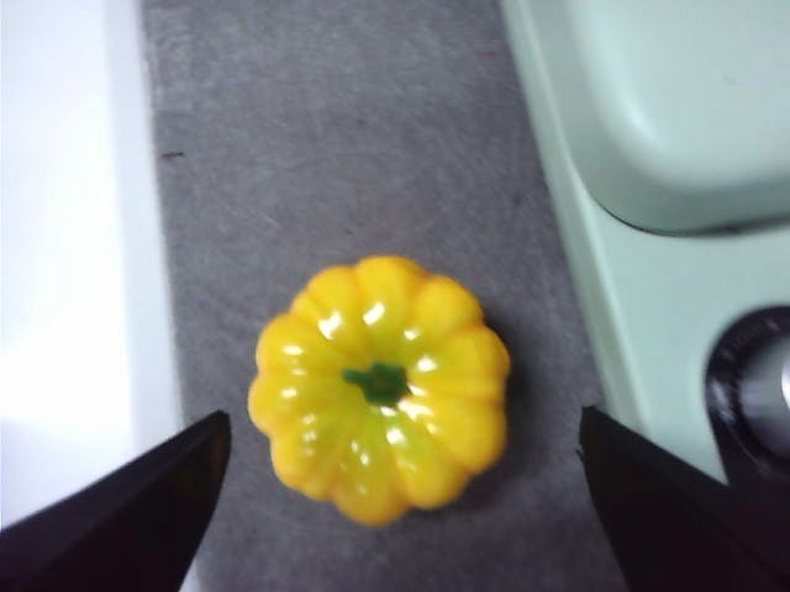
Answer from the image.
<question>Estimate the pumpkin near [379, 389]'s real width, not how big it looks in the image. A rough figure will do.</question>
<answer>Somewhere near 8 centimeters.</answer>
